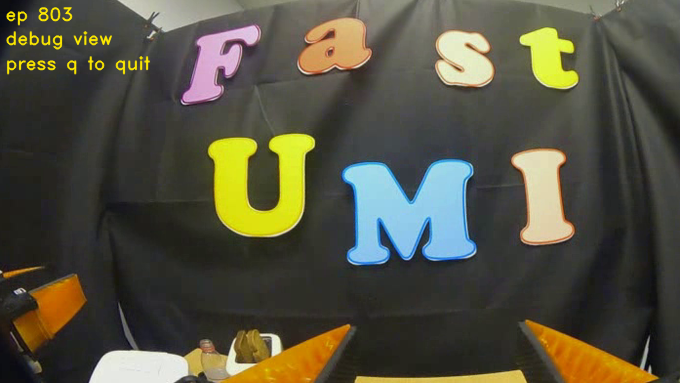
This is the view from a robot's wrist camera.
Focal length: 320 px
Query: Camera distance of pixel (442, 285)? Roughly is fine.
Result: 76 cm
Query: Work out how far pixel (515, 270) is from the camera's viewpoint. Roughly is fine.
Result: 72 cm
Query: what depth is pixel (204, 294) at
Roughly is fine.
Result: 89 cm
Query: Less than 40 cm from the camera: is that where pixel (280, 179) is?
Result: no
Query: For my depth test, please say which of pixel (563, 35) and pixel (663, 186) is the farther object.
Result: pixel (563, 35)
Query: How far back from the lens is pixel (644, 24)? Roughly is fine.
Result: 54 cm
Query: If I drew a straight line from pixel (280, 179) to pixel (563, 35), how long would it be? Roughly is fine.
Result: 114 cm
